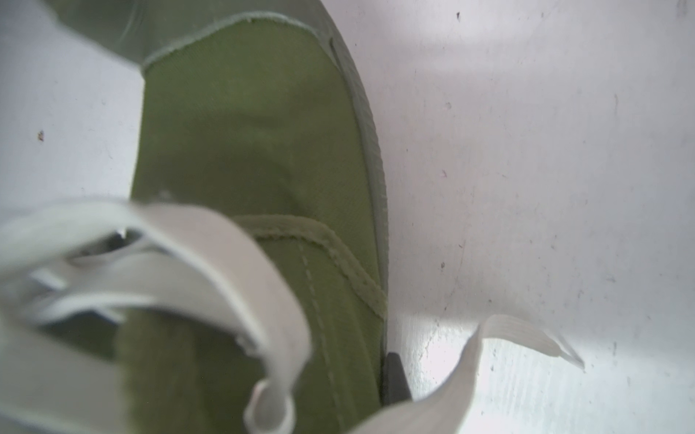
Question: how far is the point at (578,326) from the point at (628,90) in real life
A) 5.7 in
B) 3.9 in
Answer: B) 3.9 in

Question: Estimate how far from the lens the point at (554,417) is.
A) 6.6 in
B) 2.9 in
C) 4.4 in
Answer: C) 4.4 in

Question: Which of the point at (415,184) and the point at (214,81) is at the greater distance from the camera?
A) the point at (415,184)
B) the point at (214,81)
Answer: A) the point at (415,184)

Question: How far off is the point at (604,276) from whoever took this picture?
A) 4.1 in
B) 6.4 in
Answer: A) 4.1 in

